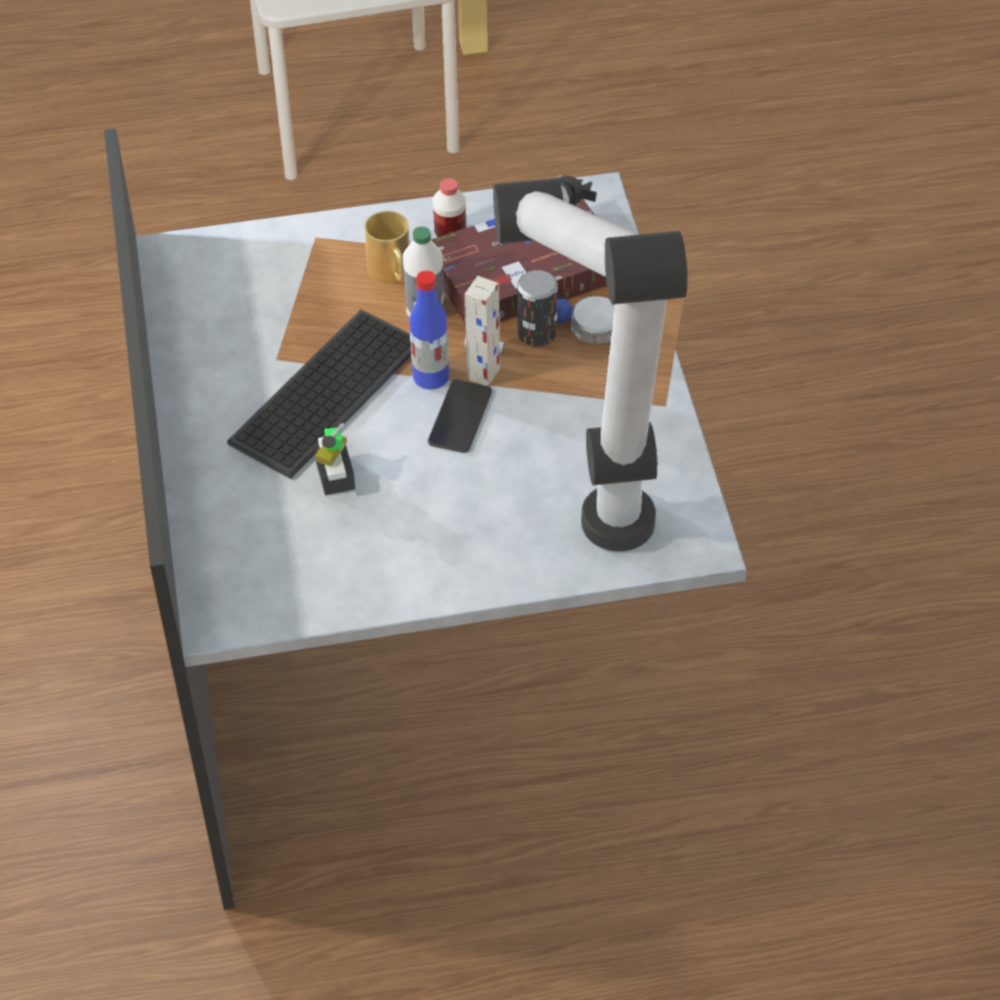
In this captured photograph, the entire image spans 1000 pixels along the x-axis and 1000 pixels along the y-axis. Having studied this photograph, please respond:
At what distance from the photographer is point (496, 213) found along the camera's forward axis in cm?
328.1

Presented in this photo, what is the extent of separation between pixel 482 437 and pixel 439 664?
754 millimetres

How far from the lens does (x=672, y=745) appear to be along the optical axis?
4125 mm

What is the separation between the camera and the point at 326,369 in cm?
369.7

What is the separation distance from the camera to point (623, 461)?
332.4cm

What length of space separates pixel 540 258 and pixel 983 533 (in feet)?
3.905

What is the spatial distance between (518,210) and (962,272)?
76.18 inches

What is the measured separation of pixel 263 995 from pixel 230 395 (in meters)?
1.025

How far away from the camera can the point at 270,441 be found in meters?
3.598

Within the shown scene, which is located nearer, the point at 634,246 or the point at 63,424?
the point at 634,246

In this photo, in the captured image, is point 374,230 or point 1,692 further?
point 1,692

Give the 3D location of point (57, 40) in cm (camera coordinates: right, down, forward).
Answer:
(-107.6, -111.7, 543.8)

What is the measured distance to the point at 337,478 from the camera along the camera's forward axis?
350.7 centimetres

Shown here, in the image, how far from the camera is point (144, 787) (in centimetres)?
407.9

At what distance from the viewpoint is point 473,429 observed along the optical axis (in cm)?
362.2

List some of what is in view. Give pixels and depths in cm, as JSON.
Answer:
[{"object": "ball", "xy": [563, 310], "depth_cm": 375.3}]

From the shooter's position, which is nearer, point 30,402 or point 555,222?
point 555,222

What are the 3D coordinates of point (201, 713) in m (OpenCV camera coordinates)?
(-0.495, 0.354, 3.711)
